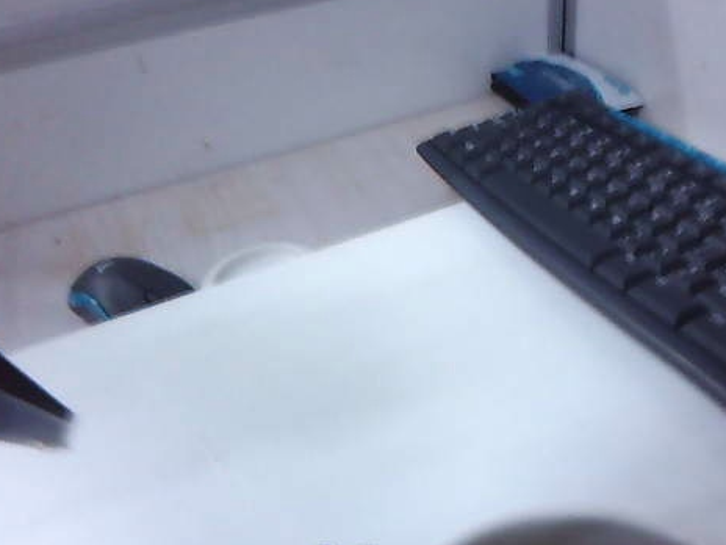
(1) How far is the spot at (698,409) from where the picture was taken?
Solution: 0.301 meters
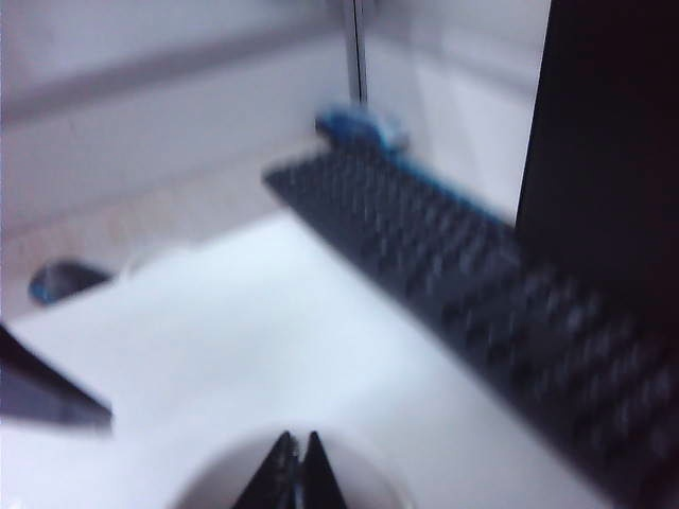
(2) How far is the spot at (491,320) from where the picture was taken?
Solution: 0.326 meters
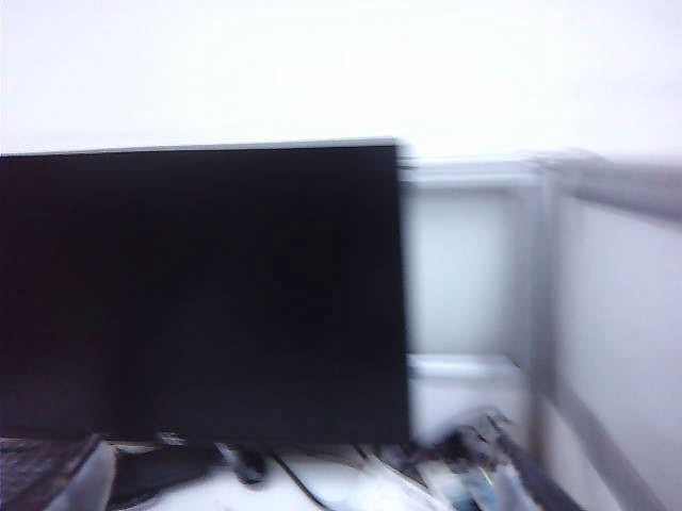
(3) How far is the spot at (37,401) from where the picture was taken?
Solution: 0.554 meters
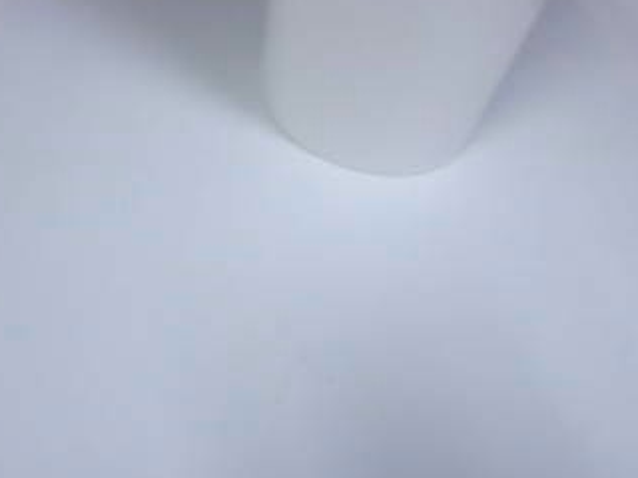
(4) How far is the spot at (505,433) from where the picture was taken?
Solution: 0.208 meters
